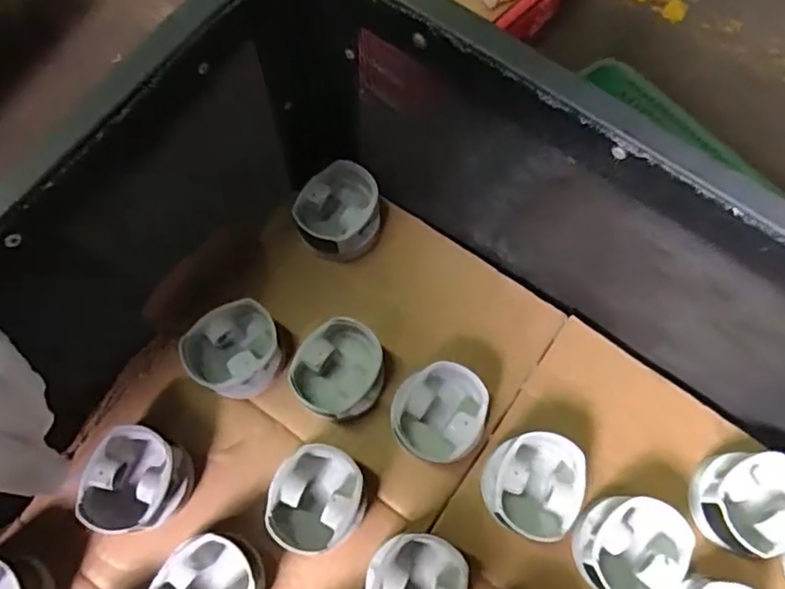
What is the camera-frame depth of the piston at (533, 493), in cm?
46.9
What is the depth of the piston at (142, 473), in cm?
46.7
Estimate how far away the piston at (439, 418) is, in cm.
48.9
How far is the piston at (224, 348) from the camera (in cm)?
50.3
